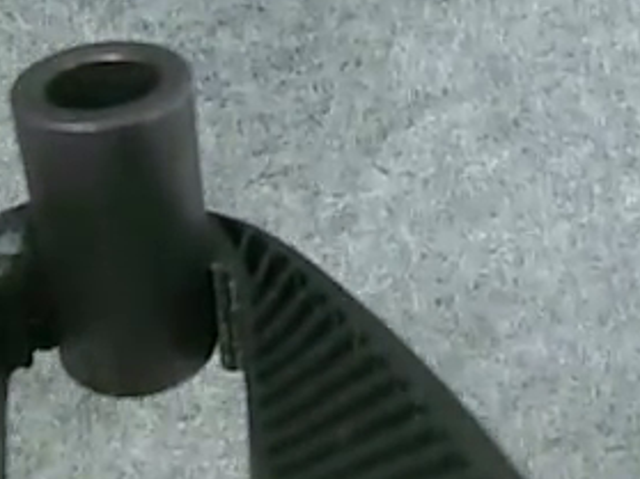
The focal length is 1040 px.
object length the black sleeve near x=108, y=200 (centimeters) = 4
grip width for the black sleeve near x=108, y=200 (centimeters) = 2
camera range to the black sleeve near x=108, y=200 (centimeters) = 11
